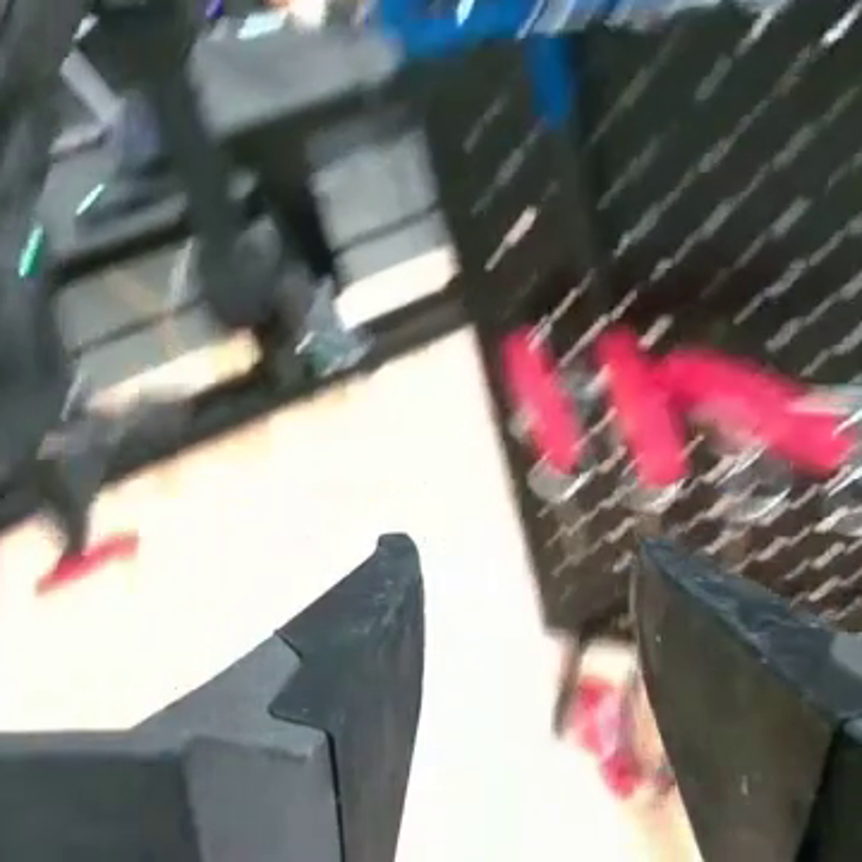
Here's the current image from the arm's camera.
Question: whats the distance gripper tips -> the board at [829, 264]
A. 43 centimeters B. 81 centimeters C. 23 centimeters D. 153 centimeters
Answer: C

